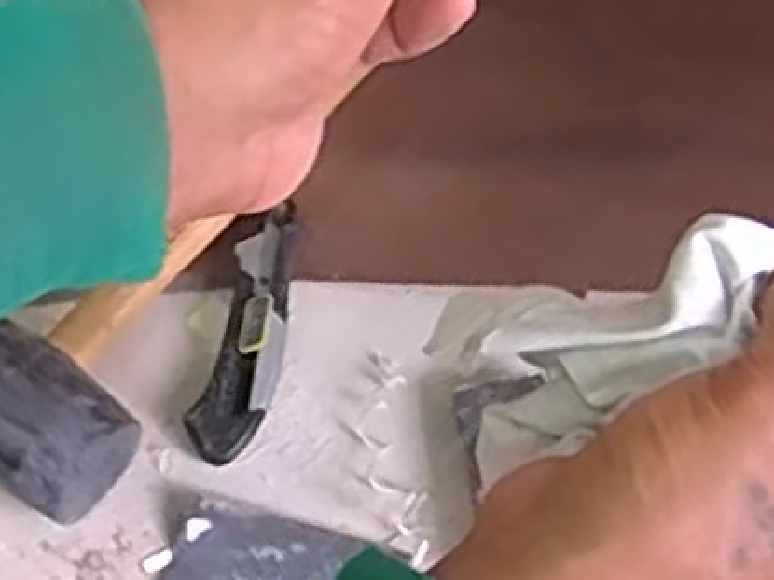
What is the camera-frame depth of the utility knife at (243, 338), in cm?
70.3
